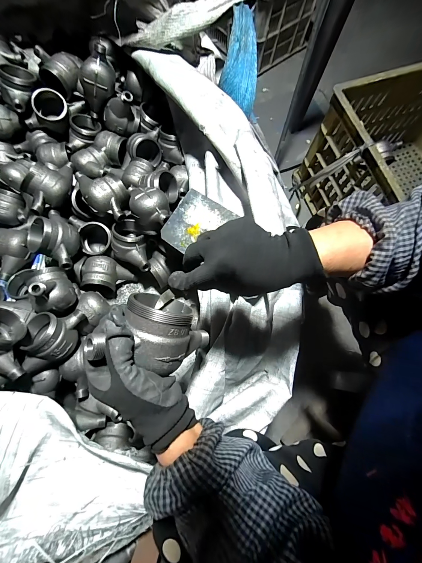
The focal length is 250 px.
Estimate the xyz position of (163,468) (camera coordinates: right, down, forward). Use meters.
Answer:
(-0.045, 0.177, 0.241)

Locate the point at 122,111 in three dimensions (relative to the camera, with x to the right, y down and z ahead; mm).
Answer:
(-234, -449, 674)

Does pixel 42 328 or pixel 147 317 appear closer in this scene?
pixel 147 317

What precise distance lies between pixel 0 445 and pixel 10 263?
0.42 m

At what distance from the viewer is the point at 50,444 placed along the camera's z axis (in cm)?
39.6

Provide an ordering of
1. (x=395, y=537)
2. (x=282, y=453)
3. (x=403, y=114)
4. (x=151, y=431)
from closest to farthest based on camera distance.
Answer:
(x=395, y=537) < (x=151, y=431) < (x=282, y=453) < (x=403, y=114)

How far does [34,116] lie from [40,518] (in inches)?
33.35

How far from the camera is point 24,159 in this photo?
0.68 m

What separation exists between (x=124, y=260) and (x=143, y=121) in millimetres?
419

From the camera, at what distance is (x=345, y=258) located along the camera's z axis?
27.8 cm

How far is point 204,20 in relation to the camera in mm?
578

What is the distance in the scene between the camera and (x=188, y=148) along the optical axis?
2.200 ft

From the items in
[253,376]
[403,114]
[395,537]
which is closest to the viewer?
[395,537]

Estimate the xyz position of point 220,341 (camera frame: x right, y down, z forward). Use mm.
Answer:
(16, 102, 432)

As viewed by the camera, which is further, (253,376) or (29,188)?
(29,188)

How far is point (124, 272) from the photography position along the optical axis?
64.4 cm

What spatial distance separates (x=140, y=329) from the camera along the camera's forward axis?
262mm

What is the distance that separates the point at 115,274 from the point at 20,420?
0.33 metres

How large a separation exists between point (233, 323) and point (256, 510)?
255 millimetres

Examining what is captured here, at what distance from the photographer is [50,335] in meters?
0.49

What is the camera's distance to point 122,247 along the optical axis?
58.7 centimetres

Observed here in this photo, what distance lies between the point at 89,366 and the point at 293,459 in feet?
1.00

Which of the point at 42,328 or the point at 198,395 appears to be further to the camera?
the point at 42,328
